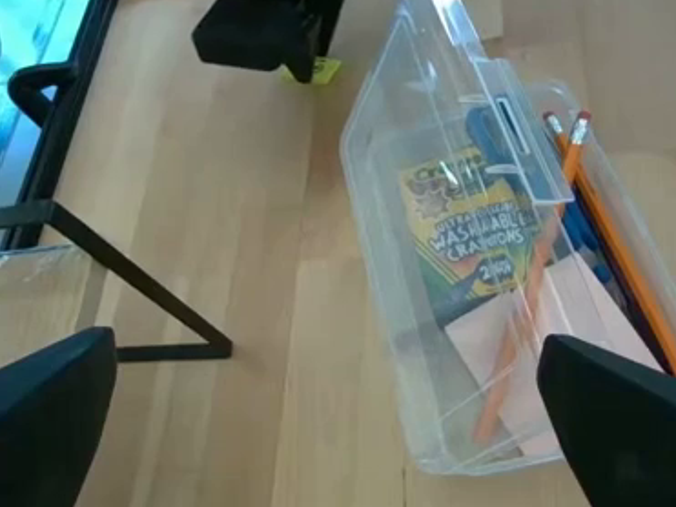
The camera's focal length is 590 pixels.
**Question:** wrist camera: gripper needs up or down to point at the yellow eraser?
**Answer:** up

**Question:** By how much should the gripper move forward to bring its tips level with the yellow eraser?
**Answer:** 40.5 centimetres

